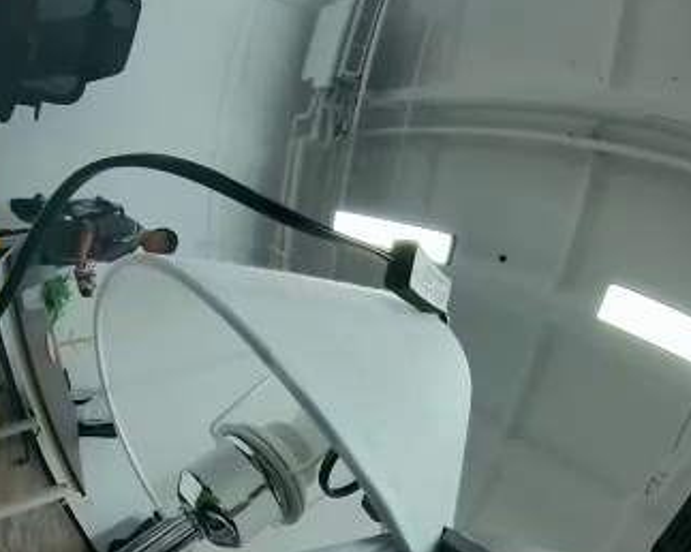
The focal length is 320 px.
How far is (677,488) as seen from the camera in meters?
1.19

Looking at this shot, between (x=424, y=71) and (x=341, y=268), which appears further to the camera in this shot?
(x=341, y=268)

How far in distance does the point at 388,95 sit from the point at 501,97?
1.16 meters

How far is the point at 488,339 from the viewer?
2.63 m

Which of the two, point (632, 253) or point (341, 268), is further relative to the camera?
point (341, 268)

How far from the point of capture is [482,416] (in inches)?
104.41

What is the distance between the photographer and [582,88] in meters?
1.92

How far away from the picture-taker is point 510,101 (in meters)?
2.31

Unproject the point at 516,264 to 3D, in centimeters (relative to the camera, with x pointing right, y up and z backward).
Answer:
(137.3, 15.3, -244.7)

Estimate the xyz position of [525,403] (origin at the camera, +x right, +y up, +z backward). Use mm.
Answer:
(1528, -1047, -2325)

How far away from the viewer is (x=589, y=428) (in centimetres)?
186.2

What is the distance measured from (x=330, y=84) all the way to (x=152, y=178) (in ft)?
5.97

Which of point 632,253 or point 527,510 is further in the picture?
point 527,510

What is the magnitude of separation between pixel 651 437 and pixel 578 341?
95.3cm

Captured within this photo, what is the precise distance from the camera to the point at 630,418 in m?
1.62

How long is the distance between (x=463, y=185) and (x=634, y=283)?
5.440ft

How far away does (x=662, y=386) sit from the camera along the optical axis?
1477mm

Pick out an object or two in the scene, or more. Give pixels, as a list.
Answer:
- bulb socket [253,473]
- black cord [200,176]
